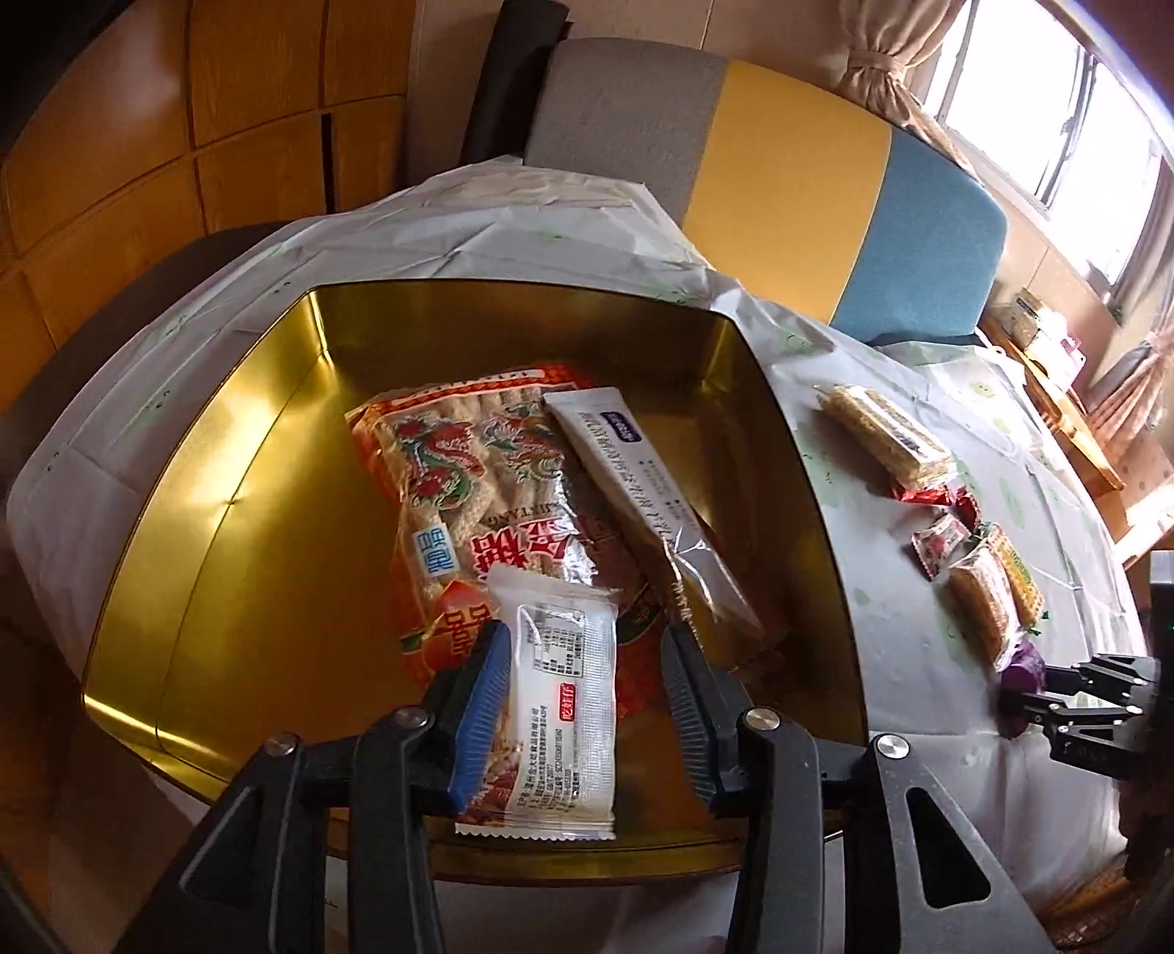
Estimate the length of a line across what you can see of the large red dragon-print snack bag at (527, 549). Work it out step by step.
Real size ≈ 9.6 cm
Opposite edges: (392, 581), (615, 529)
Size in pixels = √((615 − 392)² + (581 − 529)²) = 229 px
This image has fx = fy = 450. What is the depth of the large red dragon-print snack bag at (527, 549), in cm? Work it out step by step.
Distance from the camera = focal length × real size / size in pixels = 450 × 9.6 / 229 = 18.9 cm
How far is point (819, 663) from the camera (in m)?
0.144
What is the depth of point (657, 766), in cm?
14.7
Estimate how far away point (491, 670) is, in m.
0.100
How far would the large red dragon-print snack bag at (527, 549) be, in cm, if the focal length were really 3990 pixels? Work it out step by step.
Distance from the camera = focal length × real size / size in pixels = 3990 × 9.6 / 229 = 167.3 cm
